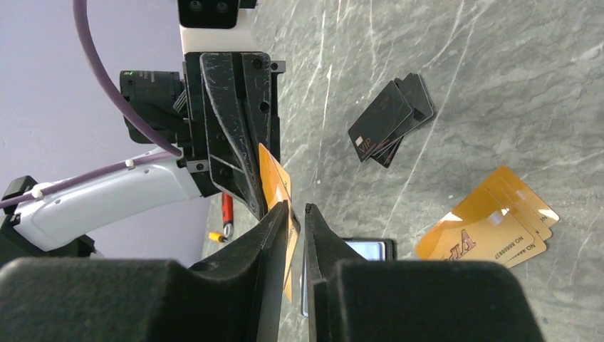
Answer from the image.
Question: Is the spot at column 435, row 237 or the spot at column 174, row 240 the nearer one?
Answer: the spot at column 435, row 237

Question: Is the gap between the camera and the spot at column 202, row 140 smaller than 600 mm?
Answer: yep

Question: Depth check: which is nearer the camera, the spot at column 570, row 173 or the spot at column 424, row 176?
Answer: the spot at column 570, row 173

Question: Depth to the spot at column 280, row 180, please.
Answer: around 165 mm

